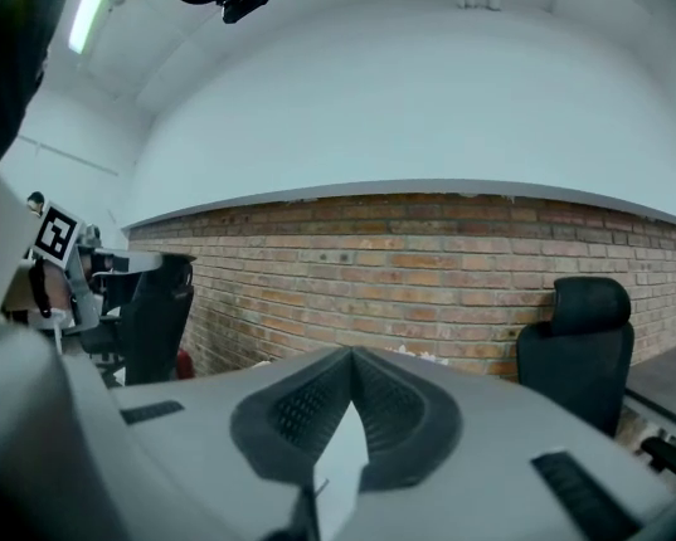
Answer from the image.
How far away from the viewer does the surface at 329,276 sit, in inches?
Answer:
28.5 in
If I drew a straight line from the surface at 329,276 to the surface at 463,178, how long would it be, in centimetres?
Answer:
56.1 cm
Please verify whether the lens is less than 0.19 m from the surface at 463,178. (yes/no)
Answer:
no
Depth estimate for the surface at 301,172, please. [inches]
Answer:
24.6 in
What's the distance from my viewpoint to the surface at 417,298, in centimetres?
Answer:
60.8 cm
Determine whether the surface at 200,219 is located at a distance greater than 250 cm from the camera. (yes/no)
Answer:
no
